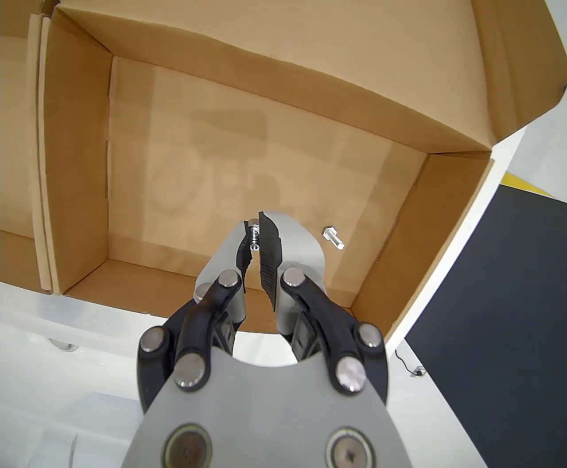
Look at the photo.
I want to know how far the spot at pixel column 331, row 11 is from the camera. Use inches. 5.2
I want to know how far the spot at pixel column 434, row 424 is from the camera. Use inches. 71.2
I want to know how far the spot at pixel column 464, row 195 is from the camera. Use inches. 6.4
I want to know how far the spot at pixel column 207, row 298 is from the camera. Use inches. 3.1
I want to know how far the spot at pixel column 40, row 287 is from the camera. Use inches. 7.2
